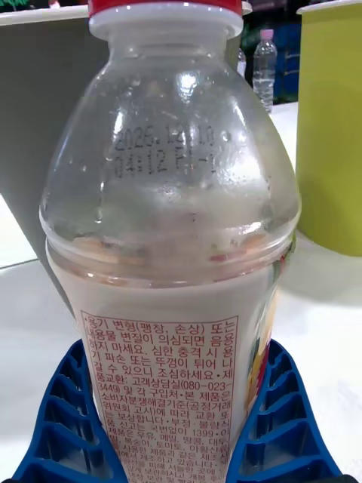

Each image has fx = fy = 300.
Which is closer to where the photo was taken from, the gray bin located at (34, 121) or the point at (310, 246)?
The gray bin located at (34, 121)
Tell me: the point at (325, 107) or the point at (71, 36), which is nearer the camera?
The point at (71, 36)
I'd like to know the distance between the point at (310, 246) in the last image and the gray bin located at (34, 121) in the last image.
Roughly 0.308 m
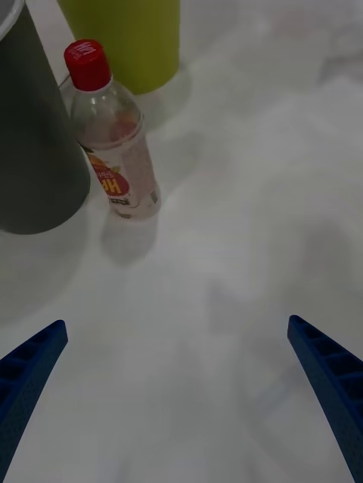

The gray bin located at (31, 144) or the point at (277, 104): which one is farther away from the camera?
The point at (277, 104)
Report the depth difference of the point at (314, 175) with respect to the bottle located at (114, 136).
Roughly 0.143 m
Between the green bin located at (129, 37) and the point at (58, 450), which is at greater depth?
The green bin located at (129, 37)
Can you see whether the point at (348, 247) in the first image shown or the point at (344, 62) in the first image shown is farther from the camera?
The point at (348, 247) in the first image shown
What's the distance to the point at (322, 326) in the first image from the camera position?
Roughly 0.253 m
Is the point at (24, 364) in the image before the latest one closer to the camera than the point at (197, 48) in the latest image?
Yep
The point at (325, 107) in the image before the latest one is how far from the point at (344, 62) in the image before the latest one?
Roughly 0.038 m
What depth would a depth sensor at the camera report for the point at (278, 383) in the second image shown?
Roughly 0.310 m
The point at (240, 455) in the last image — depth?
Roughly 0.288 m
